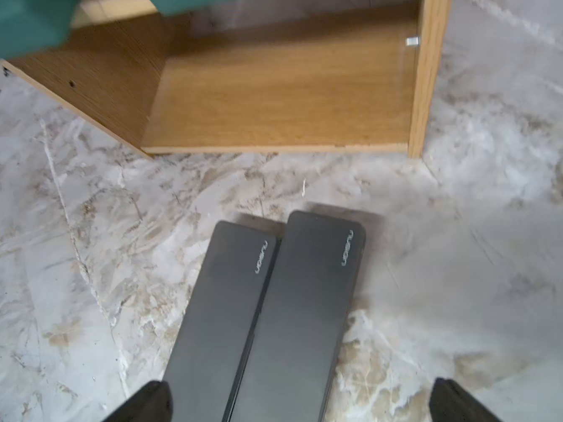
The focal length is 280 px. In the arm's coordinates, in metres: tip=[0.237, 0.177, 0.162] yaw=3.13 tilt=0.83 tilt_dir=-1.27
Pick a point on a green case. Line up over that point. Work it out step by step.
Green case: at (10, 20)
Spot straight below the gripper: (362, 358)
Error right in the image ≈ -0.123 m
Error up in the image ≈ 0.143 m
Image right, in the arm's axes = (cos(yaw), sin(yaw)) = (cos(3.13), sin(3.13)) = (-1.000, 0.012)
Image up, in the arm's axes = (-sin(yaw), cos(yaw)) = (-0.012, -1.000)
Move = error right × image right + error up × image up = -0.123 × (-1.000, 0.012) + 0.143 × (-0.012, -1.000) = (0.121, -0.144) m
New position = tip + move = (0.237, 0.177) + (0.121, -0.144) = (0.358, 0.033) m
Distance to move = √(0.121² + (-0.144)²) = 0.188 m
Lined up before moving (within 0.02 m)? 0.188 ≥ 0.02, so no
